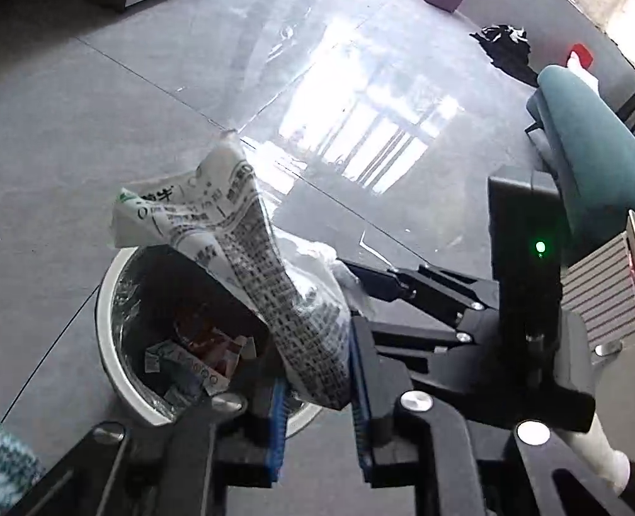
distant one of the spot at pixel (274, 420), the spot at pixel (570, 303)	the spot at pixel (570, 303)
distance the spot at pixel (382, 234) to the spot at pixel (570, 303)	476 mm
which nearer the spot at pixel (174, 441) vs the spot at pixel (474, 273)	the spot at pixel (174, 441)
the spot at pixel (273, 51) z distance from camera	1073 mm
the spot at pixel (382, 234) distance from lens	892 mm
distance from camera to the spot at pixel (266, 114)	918 mm
